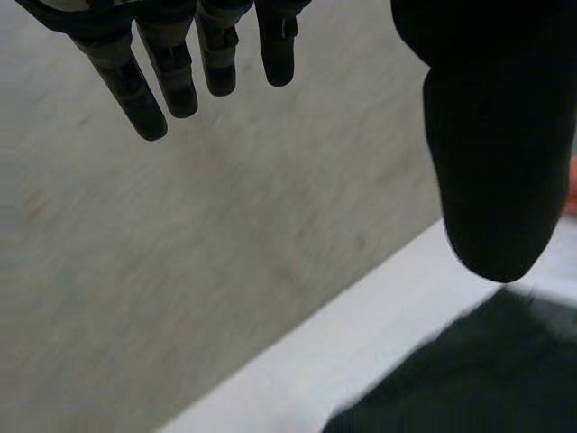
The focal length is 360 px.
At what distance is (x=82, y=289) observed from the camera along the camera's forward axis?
53.6 cm

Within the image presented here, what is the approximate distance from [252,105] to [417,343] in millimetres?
473

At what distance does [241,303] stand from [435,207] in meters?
0.494

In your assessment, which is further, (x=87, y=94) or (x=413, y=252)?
(x=413, y=252)

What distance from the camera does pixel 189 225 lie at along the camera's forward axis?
599 mm

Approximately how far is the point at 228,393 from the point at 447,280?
40.6 centimetres

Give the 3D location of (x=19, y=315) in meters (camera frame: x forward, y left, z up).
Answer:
(0.504, 0.388, -0.138)

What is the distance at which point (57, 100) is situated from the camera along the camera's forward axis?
0.512 m

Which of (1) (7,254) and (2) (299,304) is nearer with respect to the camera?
(1) (7,254)

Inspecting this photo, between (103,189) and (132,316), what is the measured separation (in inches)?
8.09

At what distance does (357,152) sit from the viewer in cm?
73.0

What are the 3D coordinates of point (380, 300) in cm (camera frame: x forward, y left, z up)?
(62.5, -16.2, -14.4)

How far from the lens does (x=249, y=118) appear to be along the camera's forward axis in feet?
2.091

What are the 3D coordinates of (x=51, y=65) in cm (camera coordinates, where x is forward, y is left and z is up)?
(50.7, 34.4, 22.3)

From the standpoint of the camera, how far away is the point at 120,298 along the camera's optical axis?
55.8 centimetres

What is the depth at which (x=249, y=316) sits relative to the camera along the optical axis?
2.120 ft

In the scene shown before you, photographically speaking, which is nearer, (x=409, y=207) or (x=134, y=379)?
(x=134, y=379)

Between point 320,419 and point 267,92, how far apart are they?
53.4 centimetres

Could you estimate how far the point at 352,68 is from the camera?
723 mm

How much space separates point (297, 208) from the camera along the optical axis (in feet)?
2.231

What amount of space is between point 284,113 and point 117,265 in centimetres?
39.3
